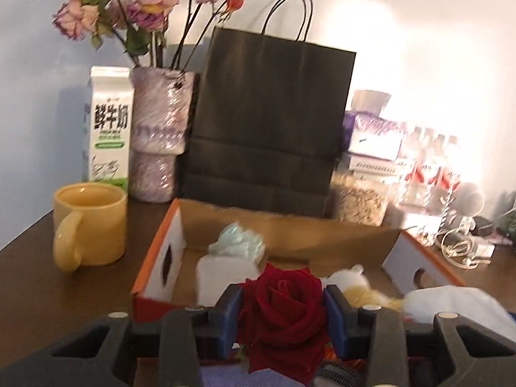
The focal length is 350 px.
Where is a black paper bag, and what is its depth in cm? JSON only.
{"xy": [264, 148], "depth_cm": 60.5}
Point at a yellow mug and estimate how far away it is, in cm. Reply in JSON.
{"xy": [92, 210], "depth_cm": 35.3}
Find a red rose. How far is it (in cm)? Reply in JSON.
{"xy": [282, 316], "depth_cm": 13.6}
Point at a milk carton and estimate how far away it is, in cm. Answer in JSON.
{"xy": [107, 117], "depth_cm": 50.2}
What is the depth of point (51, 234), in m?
0.421
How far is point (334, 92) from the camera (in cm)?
57.8
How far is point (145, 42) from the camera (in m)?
0.515
